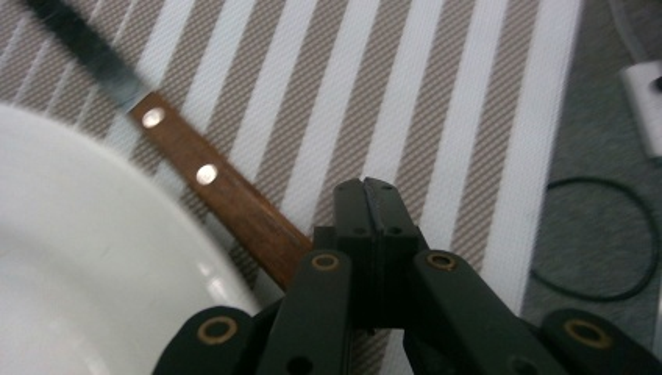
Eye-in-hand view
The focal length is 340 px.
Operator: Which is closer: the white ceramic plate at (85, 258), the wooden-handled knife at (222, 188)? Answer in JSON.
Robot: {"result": "white ceramic plate"}
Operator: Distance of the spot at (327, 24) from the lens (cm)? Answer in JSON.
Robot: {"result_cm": 12.5}
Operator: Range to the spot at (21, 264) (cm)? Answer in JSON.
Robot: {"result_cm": 9.5}
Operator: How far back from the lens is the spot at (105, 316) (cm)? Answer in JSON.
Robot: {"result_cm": 9.0}
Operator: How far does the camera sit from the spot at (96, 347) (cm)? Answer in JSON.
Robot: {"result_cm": 9.6}
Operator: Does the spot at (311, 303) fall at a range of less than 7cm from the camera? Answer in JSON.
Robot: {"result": true}
